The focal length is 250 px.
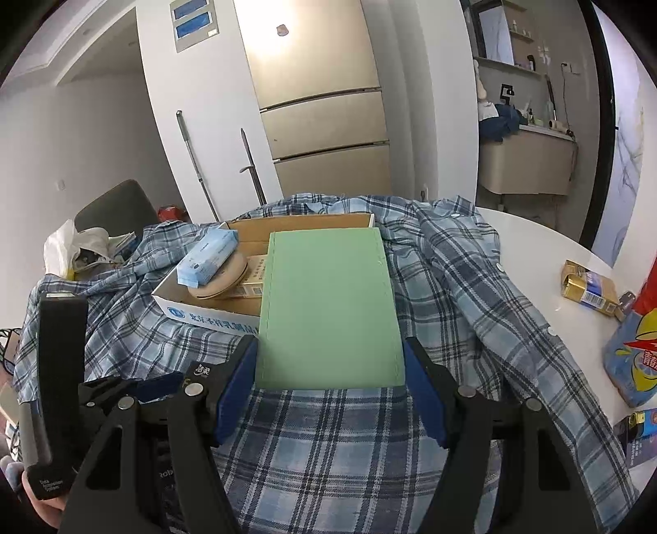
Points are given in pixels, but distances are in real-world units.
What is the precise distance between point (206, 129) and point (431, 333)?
1.77m

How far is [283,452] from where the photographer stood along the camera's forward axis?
0.14 meters

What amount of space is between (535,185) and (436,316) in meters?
1.51

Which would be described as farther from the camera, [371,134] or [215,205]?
[215,205]

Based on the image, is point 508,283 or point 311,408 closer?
point 311,408

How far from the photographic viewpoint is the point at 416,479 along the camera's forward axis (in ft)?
0.36

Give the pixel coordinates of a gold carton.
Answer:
(587, 288)

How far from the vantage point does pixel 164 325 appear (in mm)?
264

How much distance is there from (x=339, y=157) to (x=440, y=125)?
20.60 inches

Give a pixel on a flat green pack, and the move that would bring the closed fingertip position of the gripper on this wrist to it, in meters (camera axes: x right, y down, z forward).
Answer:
(329, 304), offset (0.000, -0.021, -0.004)

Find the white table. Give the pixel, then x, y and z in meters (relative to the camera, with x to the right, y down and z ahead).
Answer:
[534, 247], at (0.295, -0.039, 0.269)

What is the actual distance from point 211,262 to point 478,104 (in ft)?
4.48

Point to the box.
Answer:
[205, 316]

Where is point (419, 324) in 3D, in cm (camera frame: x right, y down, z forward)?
(8.2, 4.5, 21.3)

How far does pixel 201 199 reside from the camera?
1666mm

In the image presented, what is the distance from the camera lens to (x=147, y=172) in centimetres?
237.9

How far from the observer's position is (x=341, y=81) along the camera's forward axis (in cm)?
80.7

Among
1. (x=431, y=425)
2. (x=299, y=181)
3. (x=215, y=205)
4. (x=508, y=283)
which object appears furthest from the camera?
(x=215, y=205)

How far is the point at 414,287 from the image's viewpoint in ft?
0.82

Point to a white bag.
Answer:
(70, 251)

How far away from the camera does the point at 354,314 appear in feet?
0.40

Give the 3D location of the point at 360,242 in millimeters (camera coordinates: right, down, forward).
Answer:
(19, -18, 146)
